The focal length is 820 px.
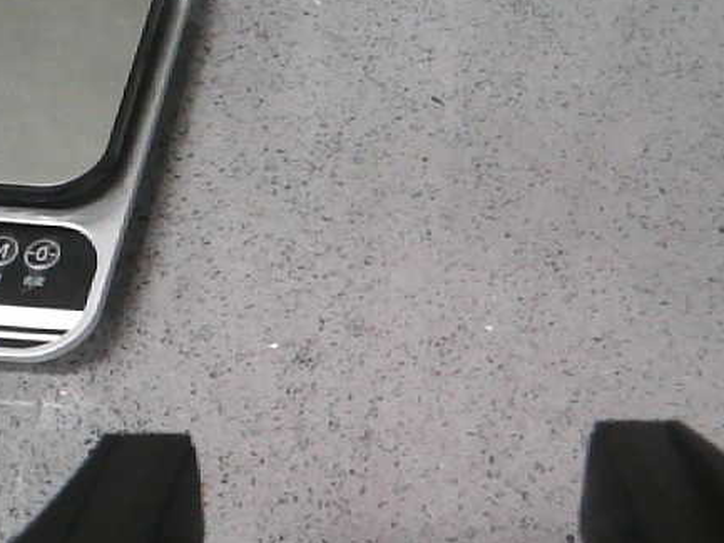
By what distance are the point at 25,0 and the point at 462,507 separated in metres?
0.256

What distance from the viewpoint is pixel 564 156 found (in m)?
0.339

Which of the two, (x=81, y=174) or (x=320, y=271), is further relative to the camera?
(x=320, y=271)

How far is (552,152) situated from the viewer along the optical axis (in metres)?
0.340

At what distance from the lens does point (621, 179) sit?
333 mm

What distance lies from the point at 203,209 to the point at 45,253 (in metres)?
0.062

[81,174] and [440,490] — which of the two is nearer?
[440,490]

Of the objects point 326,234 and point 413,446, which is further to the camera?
point 326,234

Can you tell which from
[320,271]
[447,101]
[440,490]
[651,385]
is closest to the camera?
[440,490]

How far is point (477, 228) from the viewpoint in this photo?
0.319 m

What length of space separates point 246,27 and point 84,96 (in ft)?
0.328

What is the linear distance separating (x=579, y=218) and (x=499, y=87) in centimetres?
7.5

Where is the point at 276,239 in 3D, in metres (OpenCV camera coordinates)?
(-0.033, -0.012, 0.315)

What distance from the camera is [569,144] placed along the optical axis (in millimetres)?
343

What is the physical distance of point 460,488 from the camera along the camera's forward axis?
0.265 meters

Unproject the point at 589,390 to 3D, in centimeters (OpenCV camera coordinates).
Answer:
(7.8, 4.1, 28.3)

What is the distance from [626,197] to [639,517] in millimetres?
252

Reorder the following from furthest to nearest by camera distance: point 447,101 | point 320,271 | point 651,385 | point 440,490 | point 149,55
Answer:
point 447,101 > point 149,55 > point 320,271 > point 651,385 > point 440,490

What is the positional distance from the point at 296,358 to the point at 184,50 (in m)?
0.162

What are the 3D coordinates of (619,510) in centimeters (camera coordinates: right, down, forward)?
(3.2, 2.9, 10.1)

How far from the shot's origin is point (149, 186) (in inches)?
12.91

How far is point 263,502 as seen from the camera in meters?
0.262

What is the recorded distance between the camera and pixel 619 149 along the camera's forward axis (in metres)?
0.342
